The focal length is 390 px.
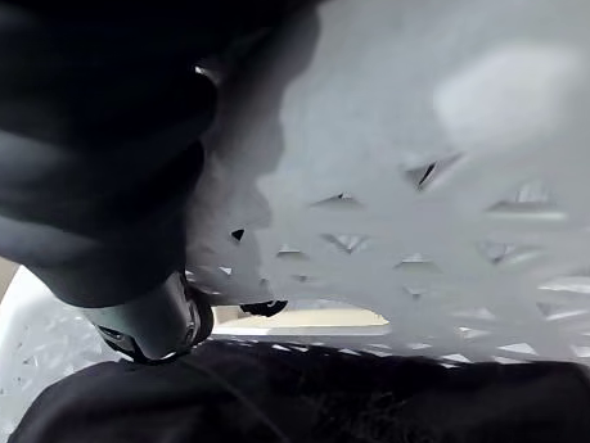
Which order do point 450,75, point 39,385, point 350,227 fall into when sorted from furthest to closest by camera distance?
1. point 39,385
2. point 350,227
3. point 450,75

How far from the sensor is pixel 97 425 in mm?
115

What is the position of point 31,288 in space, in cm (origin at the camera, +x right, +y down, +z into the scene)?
(-11.1, 2.8, 15.3)

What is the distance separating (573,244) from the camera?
0.196 ft

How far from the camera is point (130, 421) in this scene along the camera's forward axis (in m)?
0.113

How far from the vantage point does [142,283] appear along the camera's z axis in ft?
0.206

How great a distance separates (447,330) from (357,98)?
0.055 m

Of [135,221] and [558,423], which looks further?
[558,423]

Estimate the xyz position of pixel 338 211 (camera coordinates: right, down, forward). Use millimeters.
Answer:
(7, -2, 67)

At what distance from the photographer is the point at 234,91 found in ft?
0.189

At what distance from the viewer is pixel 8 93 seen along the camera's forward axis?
1.57 inches

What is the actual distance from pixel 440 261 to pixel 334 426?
5.1cm

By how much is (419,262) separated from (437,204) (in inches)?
0.56

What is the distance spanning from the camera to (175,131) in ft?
0.171

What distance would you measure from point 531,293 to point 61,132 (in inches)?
2.99

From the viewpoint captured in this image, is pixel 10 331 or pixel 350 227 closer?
pixel 350 227

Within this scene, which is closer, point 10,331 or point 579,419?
point 579,419

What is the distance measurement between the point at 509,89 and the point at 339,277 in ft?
0.142

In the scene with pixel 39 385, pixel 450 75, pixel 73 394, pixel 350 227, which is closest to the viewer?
pixel 450 75

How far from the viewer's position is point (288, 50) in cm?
5.3

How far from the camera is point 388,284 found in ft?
0.257

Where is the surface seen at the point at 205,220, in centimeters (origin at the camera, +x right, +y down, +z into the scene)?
(-1.7, 0.0, 7.2)
